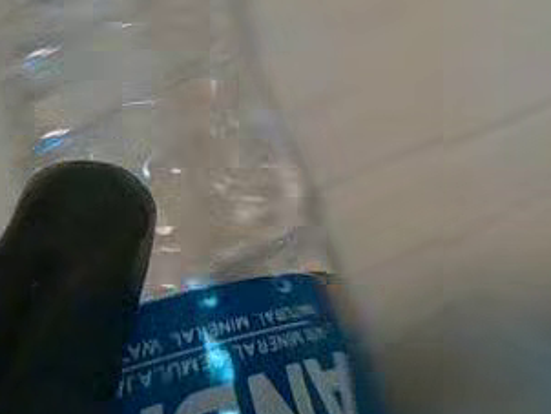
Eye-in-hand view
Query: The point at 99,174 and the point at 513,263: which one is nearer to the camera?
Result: The point at 99,174
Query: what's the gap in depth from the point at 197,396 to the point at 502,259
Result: About 34 mm
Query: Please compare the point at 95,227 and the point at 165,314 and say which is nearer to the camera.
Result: The point at 95,227
